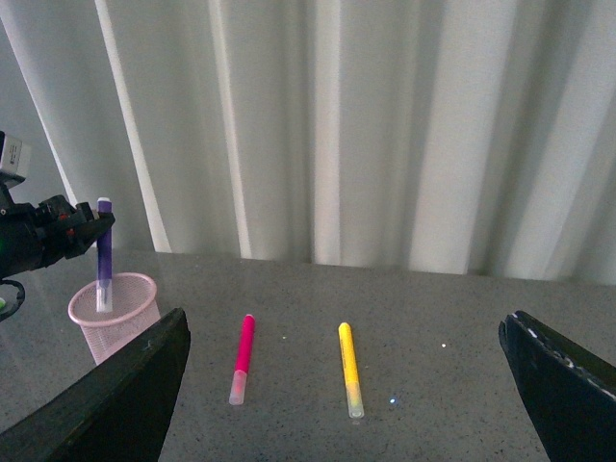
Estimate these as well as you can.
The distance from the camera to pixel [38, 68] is 0.555m.
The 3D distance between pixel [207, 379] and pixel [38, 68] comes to 0.509m.
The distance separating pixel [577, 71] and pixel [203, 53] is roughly 0.495m.
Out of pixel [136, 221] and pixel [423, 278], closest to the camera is pixel [423, 278].
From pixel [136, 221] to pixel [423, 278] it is 0.539m.
